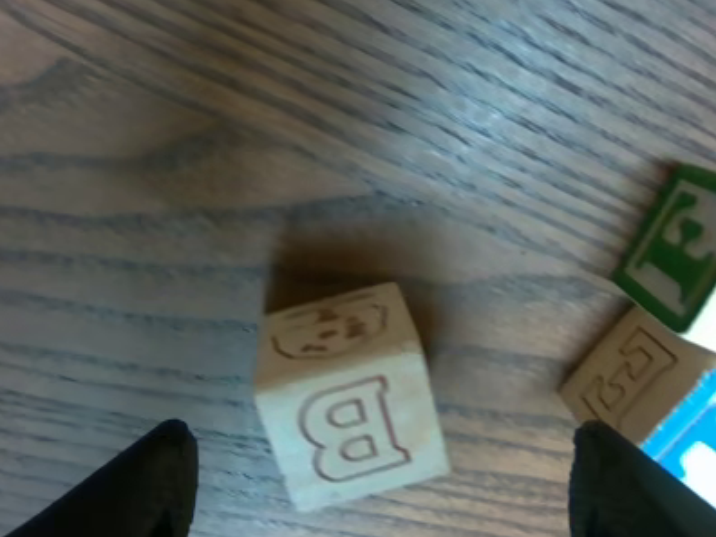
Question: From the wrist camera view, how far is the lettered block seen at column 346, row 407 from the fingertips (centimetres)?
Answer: Measured at the fingertips, my distance to the lettered block seen at column 346, row 407 is 1.0 centimetres.

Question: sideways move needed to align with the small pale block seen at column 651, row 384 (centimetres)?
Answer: I need to move sideways to line up with the small pale block seen at column 651, row 384, and the move is 5.5 centimetres right.

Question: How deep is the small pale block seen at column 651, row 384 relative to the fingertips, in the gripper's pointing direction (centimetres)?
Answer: The approach-axis offset between the TCP and the small pale block seen at column 651, row 384 is 2.1 centimetres.

